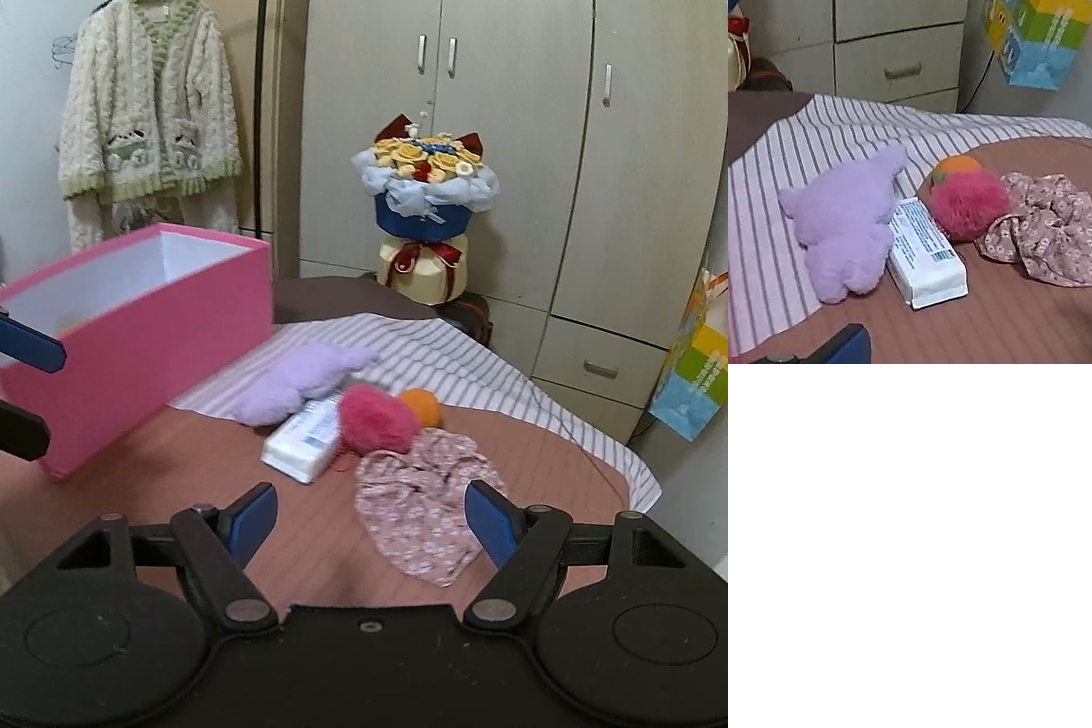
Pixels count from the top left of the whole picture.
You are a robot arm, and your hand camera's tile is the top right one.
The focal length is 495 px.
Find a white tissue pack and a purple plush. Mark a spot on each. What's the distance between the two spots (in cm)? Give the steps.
White tissue pack: at (927, 252), depth ~ 32.4 cm
Purple plush: at (847, 226), depth ~ 30.8 cm
Difference across the image ~ 5.3 cm
Depth difference = 32.4 - 30.8 = 1.6 cm
Distance = sqrt(difference across the image**2 + depth difference**2) = sqrt(5.3**2 + 1.6**2) = 5.5 cm
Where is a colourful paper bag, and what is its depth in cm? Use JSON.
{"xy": [1039, 15], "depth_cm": 73.8}
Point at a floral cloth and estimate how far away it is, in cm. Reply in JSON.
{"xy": [1052, 233], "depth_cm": 33.5}
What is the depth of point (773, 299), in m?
0.30
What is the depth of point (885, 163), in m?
0.34
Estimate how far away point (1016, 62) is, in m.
0.81
